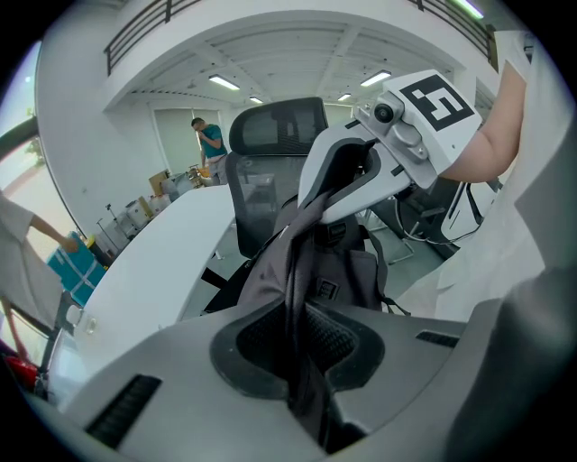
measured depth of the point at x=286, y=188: 18 in.
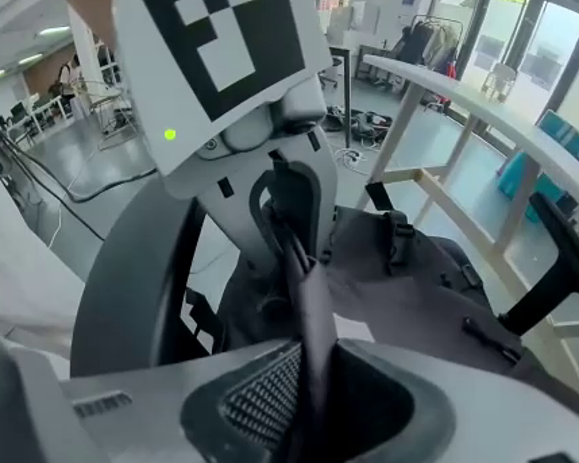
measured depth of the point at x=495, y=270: 15 in.
